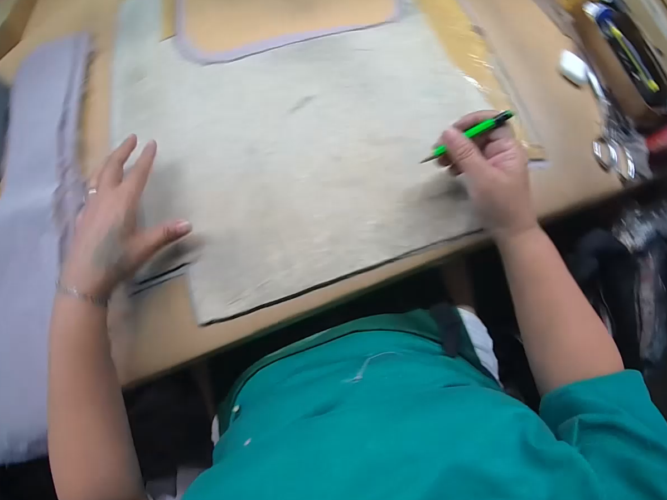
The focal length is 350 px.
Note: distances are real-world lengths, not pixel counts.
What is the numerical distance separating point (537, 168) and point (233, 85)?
13.58 inches

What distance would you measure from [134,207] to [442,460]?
0.914 ft

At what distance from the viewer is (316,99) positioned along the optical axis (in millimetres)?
329

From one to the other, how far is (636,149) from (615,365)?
35.8cm

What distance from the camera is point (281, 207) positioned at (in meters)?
0.309

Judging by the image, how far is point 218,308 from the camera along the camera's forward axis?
0.960ft

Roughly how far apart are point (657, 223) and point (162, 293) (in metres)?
0.724

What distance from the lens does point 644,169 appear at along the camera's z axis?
1.158 ft

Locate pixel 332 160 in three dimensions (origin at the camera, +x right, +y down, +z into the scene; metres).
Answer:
(-0.002, -0.085, 0.320)

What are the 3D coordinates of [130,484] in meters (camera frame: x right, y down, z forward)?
(-0.181, 0.186, 0.200)

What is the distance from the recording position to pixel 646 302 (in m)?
0.425

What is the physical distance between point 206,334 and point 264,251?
9.2 centimetres

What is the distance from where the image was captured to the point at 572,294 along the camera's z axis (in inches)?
9.36

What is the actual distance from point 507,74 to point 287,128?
0.915 ft

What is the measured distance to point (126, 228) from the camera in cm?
22.8

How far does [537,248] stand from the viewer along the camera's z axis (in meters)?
0.244

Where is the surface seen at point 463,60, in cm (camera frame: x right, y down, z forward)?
(14.6, -23.3, 34.8)

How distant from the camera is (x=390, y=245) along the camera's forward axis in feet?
1.008
